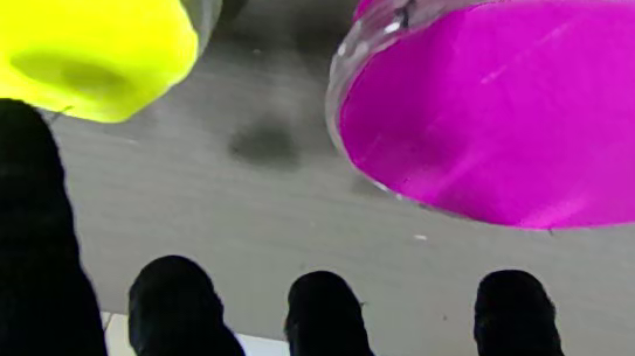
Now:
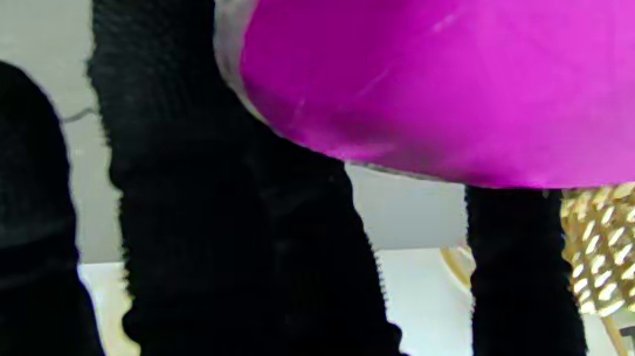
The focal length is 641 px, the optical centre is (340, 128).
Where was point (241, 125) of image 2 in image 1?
moved
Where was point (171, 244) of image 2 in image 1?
moved
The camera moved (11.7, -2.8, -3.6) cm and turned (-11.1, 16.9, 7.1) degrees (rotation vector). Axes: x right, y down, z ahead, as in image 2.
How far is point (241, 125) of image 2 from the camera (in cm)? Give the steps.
Same point in image 1: it moved, so can't triangulate
Estimated depth ≈ 9.0 cm
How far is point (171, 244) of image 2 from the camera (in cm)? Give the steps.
Same point in image 1: it moved, so can't triangulate
Estimated depth ≈ 8.3 cm
